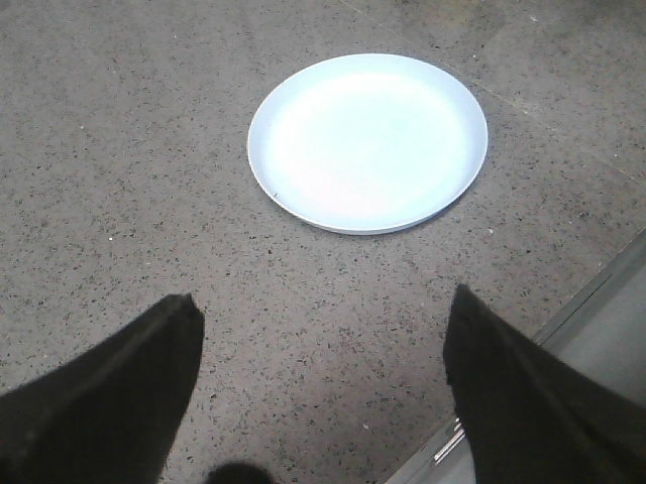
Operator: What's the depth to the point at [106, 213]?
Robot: About 38.7 centimeters.
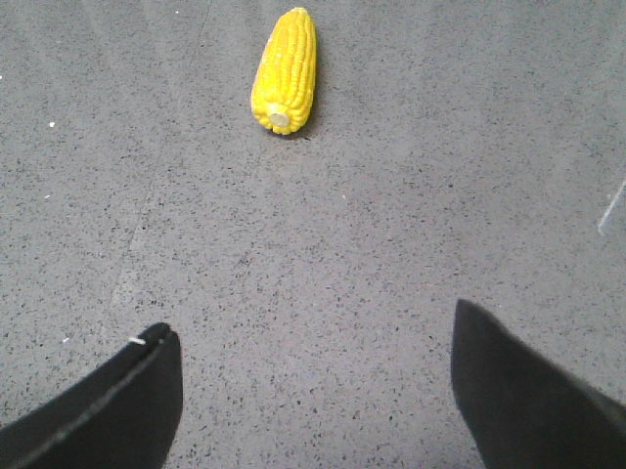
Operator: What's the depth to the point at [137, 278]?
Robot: About 33.1 centimeters.
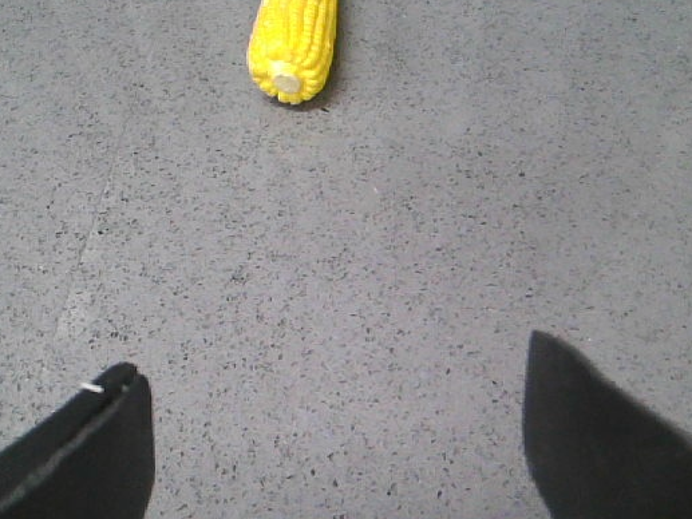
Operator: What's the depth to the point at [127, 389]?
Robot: About 10.3 centimeters.
